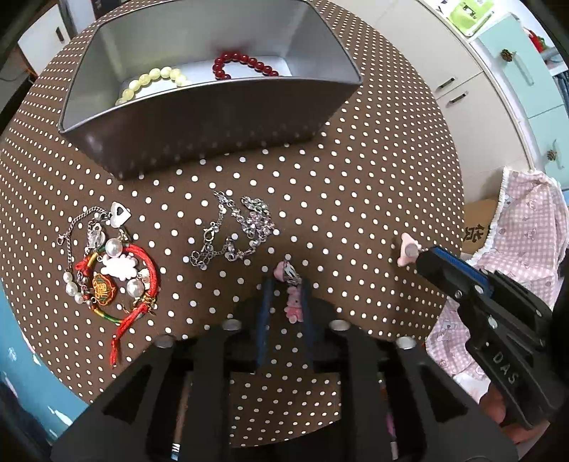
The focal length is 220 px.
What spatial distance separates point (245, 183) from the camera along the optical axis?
13.3cm

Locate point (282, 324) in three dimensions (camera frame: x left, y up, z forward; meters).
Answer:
(0.001, -0.061, 0.131)

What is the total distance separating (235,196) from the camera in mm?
131

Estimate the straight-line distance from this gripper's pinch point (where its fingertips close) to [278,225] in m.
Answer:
0.038

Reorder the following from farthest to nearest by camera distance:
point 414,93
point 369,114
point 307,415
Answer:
point 414,93 → point 369,114 → point 307,415

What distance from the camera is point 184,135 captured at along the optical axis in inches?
3.68

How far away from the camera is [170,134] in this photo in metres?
0.087

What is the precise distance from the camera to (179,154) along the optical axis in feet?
0.364

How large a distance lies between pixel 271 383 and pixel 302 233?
10.8 cm

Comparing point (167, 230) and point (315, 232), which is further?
point (315, 232)

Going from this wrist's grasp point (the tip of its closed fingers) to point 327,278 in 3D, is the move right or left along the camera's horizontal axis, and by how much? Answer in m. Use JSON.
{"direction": "right", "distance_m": 0.029}

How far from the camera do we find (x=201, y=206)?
124 mm

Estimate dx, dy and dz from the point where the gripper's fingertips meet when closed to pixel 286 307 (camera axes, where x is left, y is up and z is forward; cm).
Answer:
(-0.1, -1.5, 0.1)

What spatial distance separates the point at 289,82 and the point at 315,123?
1.98 inches

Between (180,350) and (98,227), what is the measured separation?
0.319 ft

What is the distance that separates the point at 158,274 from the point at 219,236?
0.045m

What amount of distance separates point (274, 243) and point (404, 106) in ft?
0.695

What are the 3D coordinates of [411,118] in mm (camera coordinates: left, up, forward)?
(-142, 125, 192)

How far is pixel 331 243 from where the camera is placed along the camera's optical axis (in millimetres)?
146

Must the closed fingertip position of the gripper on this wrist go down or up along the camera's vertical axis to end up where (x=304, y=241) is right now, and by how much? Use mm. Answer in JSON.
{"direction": "up", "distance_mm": 27}

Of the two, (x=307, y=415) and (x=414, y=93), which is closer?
(x=307, y=415)

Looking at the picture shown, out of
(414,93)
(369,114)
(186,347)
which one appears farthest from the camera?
(414,93)

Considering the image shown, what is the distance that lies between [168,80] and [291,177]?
12.5 centimetres

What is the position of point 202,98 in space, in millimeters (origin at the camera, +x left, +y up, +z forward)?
(33, 52, 71)

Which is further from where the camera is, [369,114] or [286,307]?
[369,114]

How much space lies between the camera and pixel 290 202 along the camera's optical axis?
5.55 inches

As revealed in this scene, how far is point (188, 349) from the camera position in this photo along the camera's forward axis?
0.219 feet
